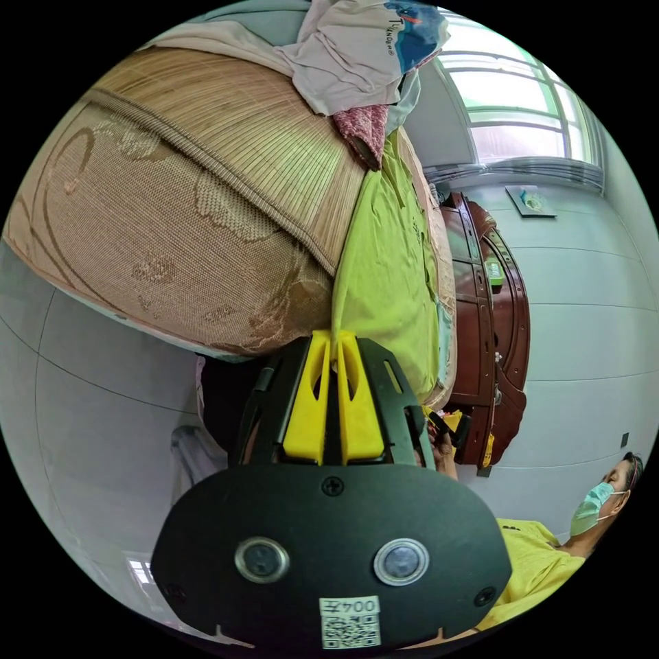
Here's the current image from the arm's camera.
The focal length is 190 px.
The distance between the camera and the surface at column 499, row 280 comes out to 133.0cm.
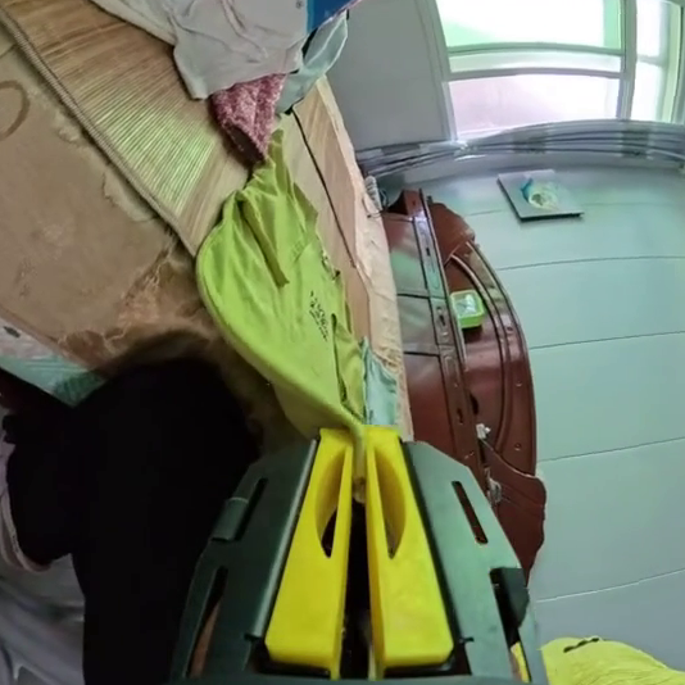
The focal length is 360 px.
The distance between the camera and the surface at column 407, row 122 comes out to 291.7cm.
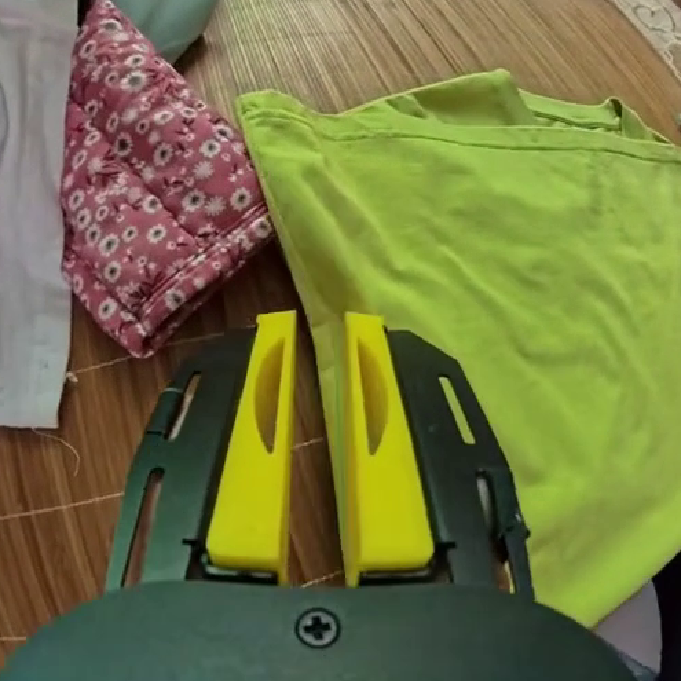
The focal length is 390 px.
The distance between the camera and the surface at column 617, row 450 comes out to 28.6cm.
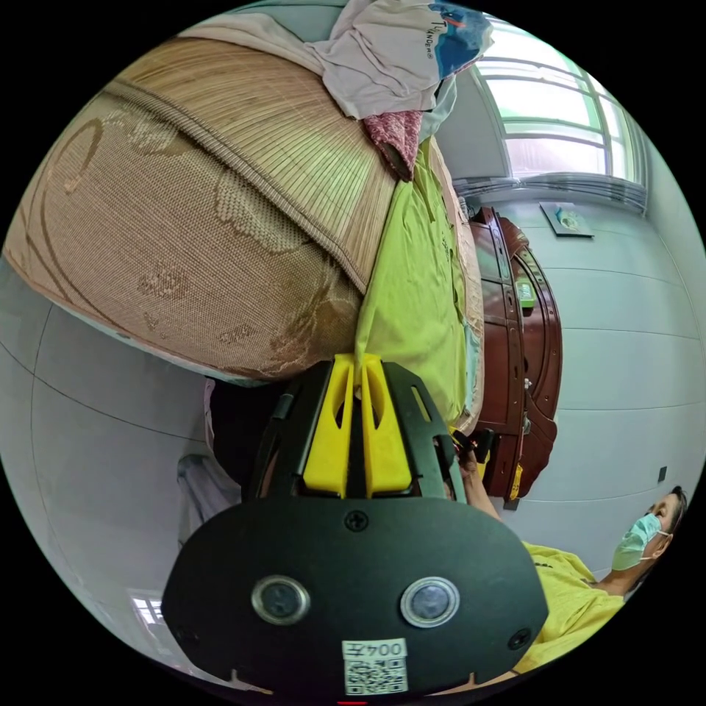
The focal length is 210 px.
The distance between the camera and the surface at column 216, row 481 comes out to 53.6cm.
